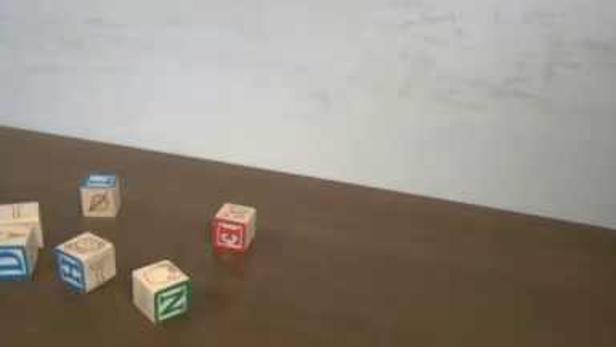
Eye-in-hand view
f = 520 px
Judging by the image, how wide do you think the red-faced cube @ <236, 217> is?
Close to 3.7cm.
